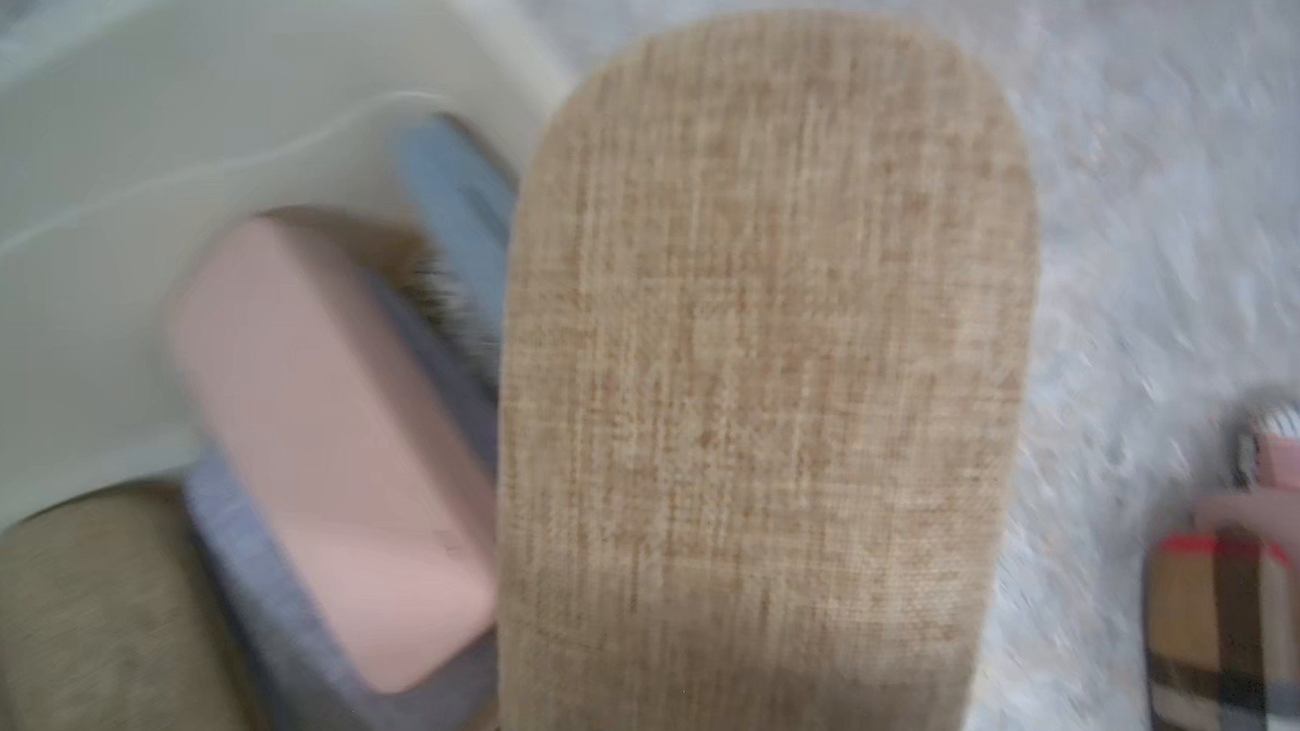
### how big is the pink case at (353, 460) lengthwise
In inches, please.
6.4 in

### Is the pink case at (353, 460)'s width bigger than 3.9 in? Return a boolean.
false

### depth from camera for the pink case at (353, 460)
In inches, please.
7.0 in

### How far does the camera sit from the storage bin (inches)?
6.3 in

